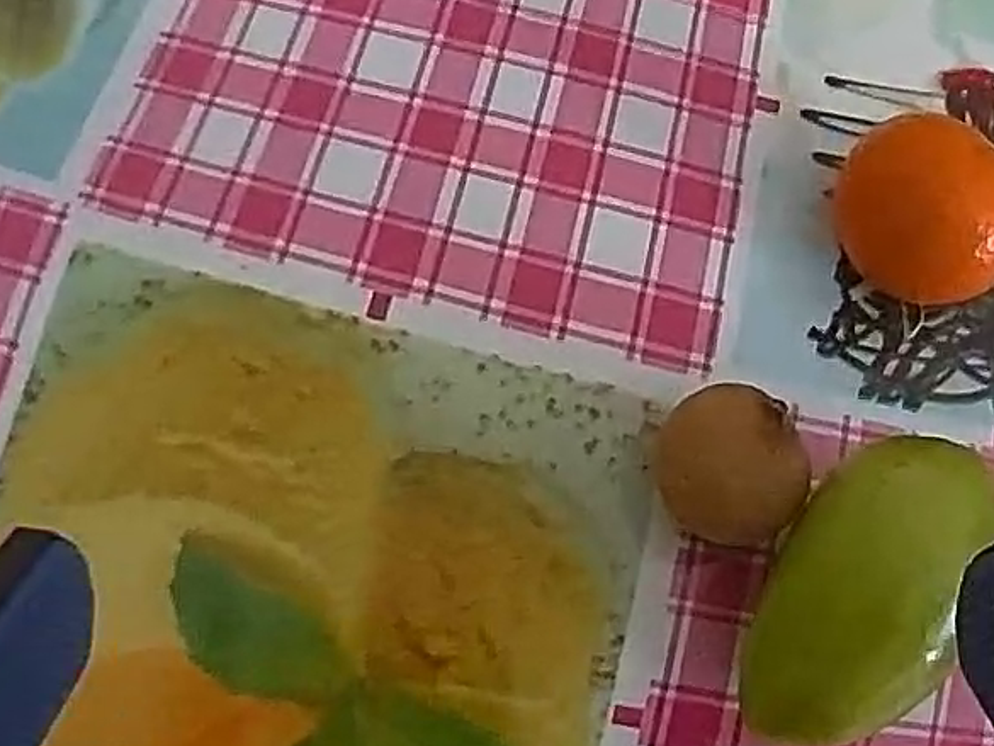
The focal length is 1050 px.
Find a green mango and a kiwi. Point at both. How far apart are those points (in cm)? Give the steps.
Green mango: pixel (852, 626), depth ≈ 14.1 cm
Kiwi: pixel (729, 464), depth ≈ 15.9 cm
Gap in the image plane ≈ 2.7 cm
Depth gap = 15.9 − 14.1 = 1.8 cm
Straight-line distance = √(gap in the image plane² + depth gap²) = √(2.7² + 1.8²) = 3.2 cm
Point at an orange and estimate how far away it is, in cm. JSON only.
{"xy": [926, 204], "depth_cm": 17.6}
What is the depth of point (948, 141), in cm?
17.9
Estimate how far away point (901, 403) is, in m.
0.189
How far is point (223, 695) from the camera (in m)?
0.154
